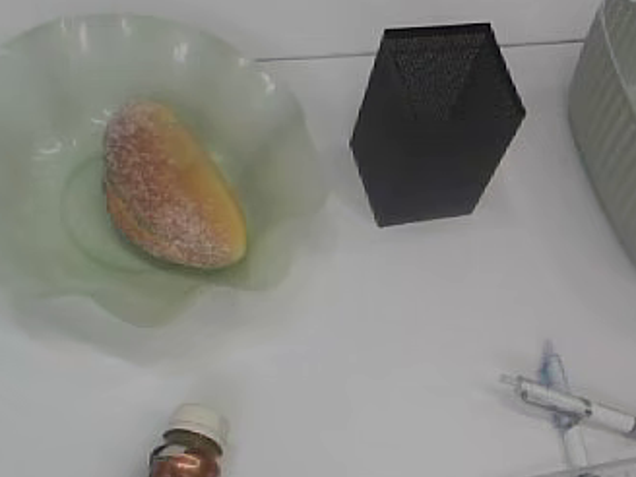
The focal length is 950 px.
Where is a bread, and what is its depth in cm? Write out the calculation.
Pixel: (171, 200)
Edge pixels: (110, 121), (219, 267)
Size in the image = √((219 - 110)² + (267 - 121)²) = 182 px
True size ≈ 10.6 cm
Distance = focal length · true size / size in the image = 950 · 10.6 / 182 = 55.3 cm
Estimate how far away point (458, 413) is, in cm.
60.1
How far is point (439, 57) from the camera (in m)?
0.605
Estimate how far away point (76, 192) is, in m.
0.595
